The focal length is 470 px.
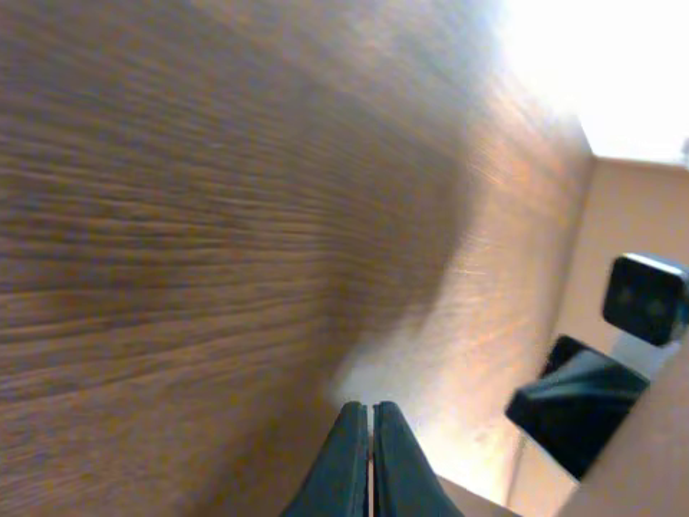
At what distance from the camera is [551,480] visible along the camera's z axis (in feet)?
2.698

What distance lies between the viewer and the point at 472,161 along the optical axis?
308 millimetres

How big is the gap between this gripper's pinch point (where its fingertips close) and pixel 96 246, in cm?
7.7

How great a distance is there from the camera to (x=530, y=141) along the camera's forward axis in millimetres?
414

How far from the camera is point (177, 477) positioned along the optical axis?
0.152 meters

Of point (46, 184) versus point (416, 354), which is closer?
point (46, 184)

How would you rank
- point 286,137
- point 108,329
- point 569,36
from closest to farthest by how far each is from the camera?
point 108,329, point 286,137, point 569,36

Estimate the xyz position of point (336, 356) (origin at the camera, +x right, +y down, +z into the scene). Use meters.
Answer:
(-0.003, 0.046, 0.218)

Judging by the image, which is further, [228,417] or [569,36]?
[569,36]

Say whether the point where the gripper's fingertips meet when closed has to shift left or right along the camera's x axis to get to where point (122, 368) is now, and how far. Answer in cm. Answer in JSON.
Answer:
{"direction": "left", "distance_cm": 6.5}

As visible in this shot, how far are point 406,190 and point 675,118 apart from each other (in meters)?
0.537

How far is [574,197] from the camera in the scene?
2.266 ft

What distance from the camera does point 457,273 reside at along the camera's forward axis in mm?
329

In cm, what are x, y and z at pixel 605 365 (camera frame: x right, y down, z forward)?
(14.0, 5.8, 24.1)

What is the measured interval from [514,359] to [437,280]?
1.096 ft

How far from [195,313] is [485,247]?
0.278 metres

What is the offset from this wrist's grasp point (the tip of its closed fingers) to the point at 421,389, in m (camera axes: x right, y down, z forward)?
(0.048, 0.057, 0.225)

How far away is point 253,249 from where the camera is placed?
159mm

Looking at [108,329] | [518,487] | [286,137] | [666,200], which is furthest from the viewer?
[518,487]

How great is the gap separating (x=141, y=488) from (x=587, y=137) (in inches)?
28.61

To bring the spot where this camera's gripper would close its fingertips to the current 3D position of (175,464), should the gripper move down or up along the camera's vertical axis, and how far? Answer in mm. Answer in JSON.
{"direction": "down", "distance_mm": 31}

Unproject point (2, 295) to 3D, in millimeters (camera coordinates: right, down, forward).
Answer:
(-71, 8, 101)

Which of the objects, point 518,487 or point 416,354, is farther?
point 518,487

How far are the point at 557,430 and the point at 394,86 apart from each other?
0.178 m

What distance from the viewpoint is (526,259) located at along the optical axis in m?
0.506

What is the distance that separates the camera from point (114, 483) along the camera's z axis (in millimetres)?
133

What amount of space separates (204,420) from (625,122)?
27.16 inches
